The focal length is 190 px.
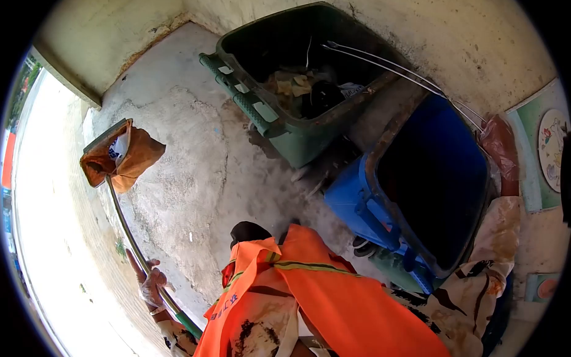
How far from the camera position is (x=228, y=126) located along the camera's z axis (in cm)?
156.9

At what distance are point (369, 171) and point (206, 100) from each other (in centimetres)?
171.7

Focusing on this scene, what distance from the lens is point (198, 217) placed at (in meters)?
1.419

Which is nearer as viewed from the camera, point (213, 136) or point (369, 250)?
point (369, 250)

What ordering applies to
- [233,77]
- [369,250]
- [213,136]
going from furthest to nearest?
[213,136] > [369,250] > [233,77]

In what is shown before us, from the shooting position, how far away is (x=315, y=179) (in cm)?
162.4

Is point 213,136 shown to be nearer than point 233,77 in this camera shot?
No

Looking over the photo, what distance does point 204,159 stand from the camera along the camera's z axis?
151.1cm

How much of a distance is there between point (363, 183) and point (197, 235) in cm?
138.4

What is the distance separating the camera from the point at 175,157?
148.8 centimetres

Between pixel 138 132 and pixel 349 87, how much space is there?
1105 mm

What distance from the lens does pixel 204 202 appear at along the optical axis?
143.7 centimetres

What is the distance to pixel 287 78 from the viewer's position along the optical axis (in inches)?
37.44

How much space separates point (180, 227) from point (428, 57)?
6.570 ft

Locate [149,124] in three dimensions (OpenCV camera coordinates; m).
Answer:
(-1.411, -0.556, 1.524)

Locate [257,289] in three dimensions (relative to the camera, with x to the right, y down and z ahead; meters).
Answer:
(-0.050, 0.195, 0.291)

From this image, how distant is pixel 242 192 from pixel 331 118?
3.730 ft

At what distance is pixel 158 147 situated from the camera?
0.826 m

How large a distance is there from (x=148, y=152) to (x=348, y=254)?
62.71 inches

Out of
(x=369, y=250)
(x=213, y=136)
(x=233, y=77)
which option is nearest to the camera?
(x=233, y=77)

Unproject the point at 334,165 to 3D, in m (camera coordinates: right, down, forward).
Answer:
(0.441, -0.114, 1.656)

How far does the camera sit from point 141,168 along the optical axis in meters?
0.737
